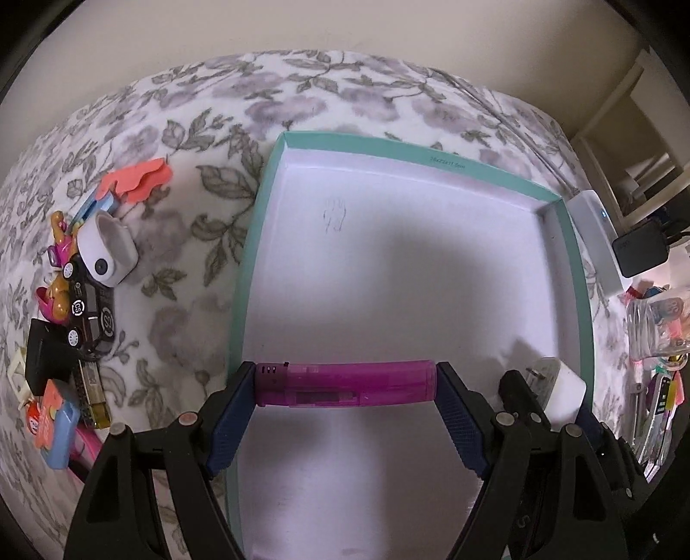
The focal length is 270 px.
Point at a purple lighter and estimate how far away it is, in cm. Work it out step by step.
Location: (345, 383)
Endpoints: (345, 363), (346, 407)
Size in the image = √((346 − 345)² + (407 − 363)²) = 44 px
Physical size ≈ 1.7 cm
Distance from the camera = focal length × physical size ÷ size in the image = 270 × 1.7 ÷ 44 = 10.4 cm
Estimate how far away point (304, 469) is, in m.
0.118
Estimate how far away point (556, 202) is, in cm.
16.2
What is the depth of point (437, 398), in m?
0.100
